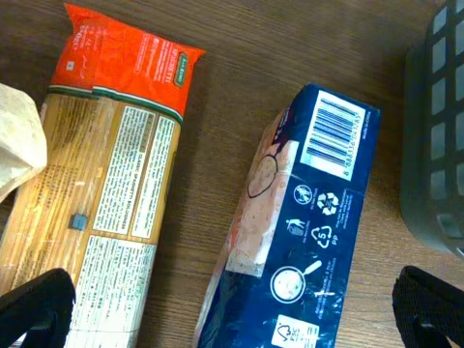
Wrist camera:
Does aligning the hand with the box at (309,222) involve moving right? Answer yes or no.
yes
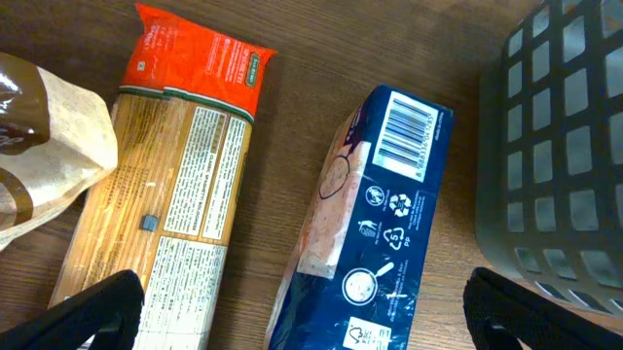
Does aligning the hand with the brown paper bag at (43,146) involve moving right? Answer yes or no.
no
